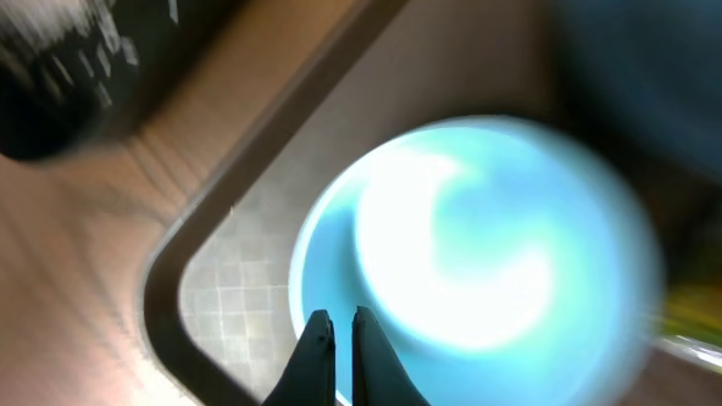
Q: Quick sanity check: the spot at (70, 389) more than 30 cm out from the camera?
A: no
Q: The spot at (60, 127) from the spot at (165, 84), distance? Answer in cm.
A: Roughly 5.9 cm in a straight line.
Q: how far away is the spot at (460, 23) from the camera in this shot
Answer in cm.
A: 18.3 cm, roughly.
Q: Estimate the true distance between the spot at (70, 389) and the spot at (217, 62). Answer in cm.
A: I get 19.3 cm.
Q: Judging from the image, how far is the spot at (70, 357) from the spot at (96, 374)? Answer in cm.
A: Roughly 1.7 cm.
